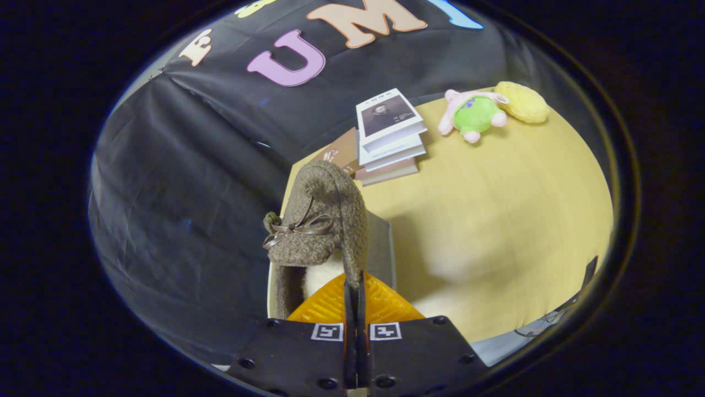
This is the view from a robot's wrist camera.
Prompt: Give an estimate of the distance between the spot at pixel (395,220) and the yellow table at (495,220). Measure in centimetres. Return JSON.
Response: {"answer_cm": 22.9}

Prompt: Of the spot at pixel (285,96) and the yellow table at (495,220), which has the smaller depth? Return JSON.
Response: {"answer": "yellow table at (495,220)"}

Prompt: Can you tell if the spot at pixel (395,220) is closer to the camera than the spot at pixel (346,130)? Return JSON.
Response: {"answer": true}

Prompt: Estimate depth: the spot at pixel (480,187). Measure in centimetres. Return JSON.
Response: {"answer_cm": 32.9}

